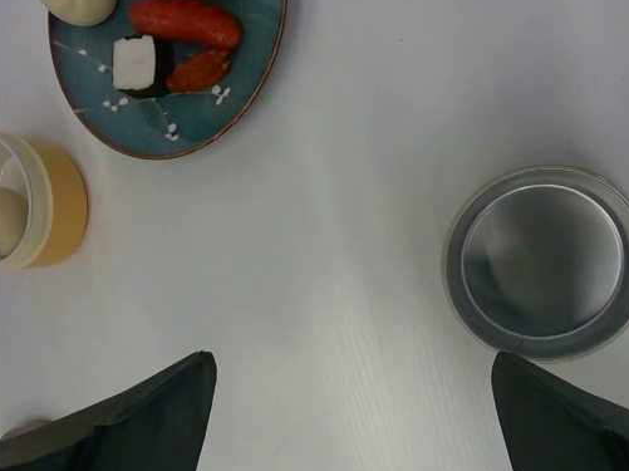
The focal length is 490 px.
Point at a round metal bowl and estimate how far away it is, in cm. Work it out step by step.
Position in the image: (549, 263)
Opposite edges: (548, 166), (548, 359)
Size in the image = 359 - 166 = 193 px
Actual size ≈ 12.3 cm
Distance from the camera = focal length × actual size / size in the image = 490 × 12.3 / 193 = 31.2 cm
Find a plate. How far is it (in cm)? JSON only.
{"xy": [170, 126], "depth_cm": 38.2}
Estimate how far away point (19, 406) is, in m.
0.496
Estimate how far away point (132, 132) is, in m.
0.388
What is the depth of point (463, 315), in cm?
32.5
